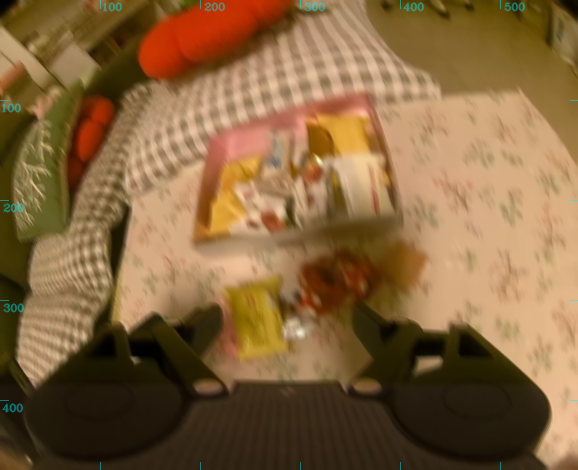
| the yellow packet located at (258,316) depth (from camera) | 26 cm. |
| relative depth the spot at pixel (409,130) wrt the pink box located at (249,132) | -7 cm. |
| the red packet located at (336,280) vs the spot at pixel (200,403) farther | The red packet located at (336,280). |
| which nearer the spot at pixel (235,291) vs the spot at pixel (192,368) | The spot at pixel (192,368). |
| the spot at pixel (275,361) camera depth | 27 cm. |
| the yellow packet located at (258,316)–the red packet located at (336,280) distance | 8 cm. |
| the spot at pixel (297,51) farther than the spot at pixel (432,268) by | 11 cm. |
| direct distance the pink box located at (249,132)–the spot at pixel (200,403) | 40 cm. |
